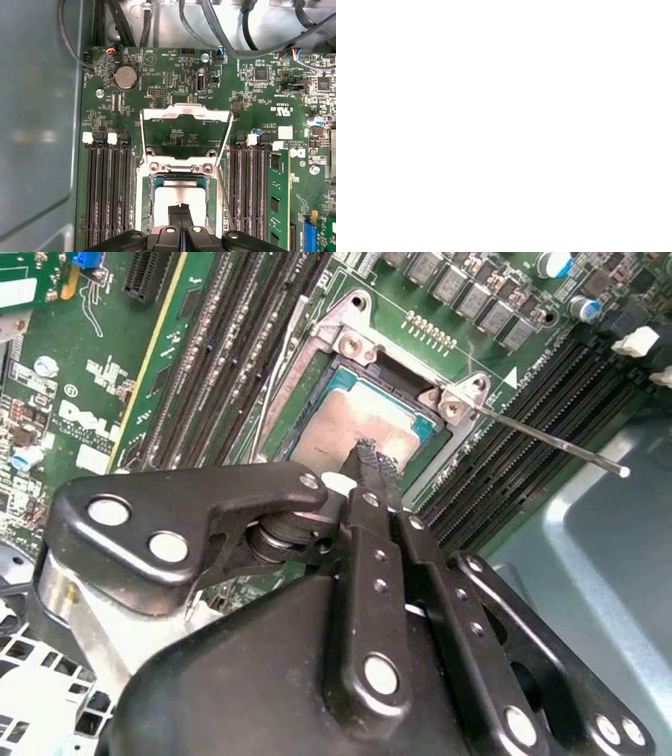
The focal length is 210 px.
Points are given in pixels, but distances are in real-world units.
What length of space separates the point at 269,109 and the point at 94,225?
0.186m

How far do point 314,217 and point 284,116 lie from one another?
89 millimetres

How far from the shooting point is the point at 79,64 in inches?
7.20

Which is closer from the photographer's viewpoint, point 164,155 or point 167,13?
point 164,155

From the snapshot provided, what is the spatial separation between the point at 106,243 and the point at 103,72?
0.146 m

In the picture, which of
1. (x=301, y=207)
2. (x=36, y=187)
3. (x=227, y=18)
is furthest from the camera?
(x=227, y=18)

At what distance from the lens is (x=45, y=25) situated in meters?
0.135

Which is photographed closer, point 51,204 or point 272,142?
point 51,204

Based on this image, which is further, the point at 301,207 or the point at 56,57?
the point at 301,207

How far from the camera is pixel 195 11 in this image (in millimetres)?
208

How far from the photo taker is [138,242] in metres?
0.094

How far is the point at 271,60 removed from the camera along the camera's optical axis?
0.191 m

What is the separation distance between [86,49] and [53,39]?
4.6cm

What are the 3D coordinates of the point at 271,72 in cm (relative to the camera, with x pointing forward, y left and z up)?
(19.0, -9.6, 5.1)

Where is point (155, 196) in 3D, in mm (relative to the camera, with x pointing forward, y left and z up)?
(176, 10, -58)

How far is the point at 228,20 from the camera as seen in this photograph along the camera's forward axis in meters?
0.206

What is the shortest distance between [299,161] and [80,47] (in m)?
0.220

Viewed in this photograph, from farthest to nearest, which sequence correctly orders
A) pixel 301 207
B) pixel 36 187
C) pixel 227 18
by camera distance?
pixel 227 18 → pixel 301 207 → pixel 36 187

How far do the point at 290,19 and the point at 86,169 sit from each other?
0.245 meters

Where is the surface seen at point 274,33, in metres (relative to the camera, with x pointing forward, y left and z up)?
(0.206, -0.108, 0.095)

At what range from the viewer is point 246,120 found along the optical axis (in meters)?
0.188

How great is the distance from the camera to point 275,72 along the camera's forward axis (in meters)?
0.190

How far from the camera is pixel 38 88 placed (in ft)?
0.424
